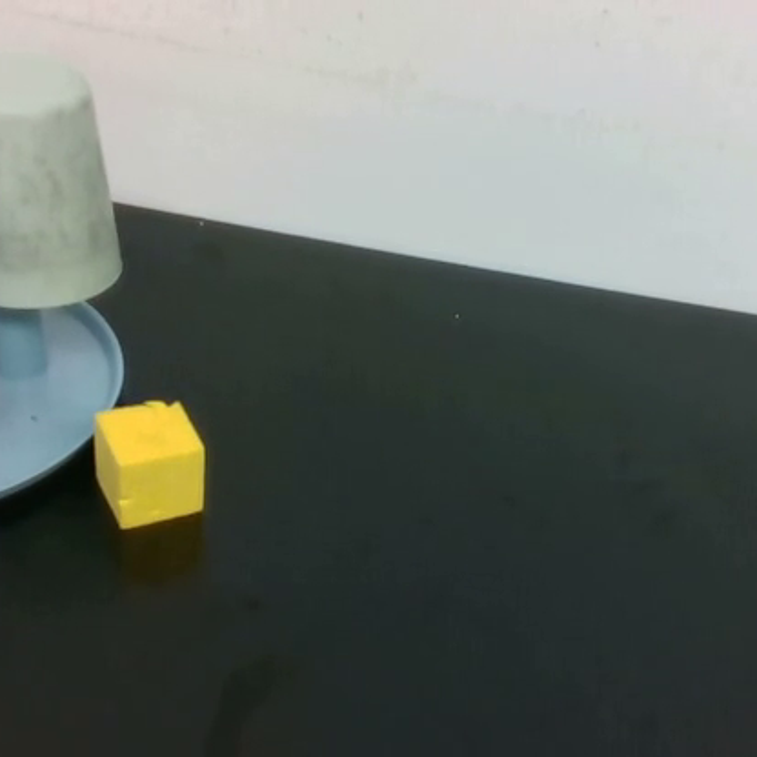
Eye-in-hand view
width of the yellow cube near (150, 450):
4 cm
